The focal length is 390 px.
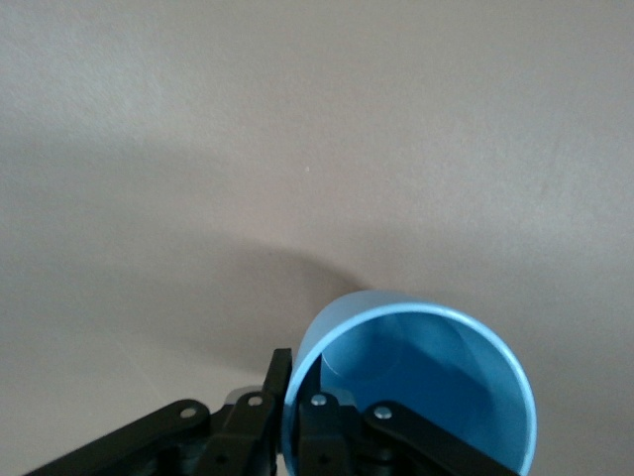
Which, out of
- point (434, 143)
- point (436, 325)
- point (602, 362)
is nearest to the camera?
point (436, 325)

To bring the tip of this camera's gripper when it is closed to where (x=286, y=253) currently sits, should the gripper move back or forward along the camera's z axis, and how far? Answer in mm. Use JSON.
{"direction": "forward", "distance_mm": 54}

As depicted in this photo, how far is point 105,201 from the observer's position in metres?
0.210

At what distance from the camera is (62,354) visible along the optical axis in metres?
0.223

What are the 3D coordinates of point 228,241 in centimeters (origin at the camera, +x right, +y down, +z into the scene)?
(-5.2, 0.0, 21.6)

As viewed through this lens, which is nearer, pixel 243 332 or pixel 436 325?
pixel 436 325

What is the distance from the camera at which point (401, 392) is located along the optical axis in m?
0.200

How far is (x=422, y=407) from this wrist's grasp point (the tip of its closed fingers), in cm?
6.5

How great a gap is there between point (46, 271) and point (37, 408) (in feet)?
0.280

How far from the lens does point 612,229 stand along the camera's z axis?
22.4cm

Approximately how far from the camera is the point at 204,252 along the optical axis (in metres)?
0.217

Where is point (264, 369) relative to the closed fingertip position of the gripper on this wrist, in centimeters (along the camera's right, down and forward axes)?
(-2.3, 1.4, 6.5)

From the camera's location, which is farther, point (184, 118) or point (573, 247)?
point (573, 247)

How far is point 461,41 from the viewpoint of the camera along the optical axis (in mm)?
203

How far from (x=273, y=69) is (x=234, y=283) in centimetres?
11.8

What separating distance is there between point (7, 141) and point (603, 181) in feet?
1.085

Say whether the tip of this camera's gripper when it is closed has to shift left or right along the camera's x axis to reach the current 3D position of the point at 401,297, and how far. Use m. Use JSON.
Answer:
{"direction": "right", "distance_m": 0.044}

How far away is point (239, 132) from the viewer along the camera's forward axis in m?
0.207

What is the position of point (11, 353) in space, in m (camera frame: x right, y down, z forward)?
(-0.180, 0.065, 0.222)

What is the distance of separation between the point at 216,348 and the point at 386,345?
3.92 inches

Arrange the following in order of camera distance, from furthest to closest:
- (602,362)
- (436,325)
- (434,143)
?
1. (602,362)
2. (434,143)
3. (436,325)

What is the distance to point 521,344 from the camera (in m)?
0.233

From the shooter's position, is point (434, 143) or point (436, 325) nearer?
point (436, 325)

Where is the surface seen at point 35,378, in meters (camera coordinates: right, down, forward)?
(-0.169, 0.080, 0.225)

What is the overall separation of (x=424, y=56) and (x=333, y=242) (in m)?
0.112

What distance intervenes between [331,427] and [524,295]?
0.568ft

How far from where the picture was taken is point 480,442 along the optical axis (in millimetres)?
145
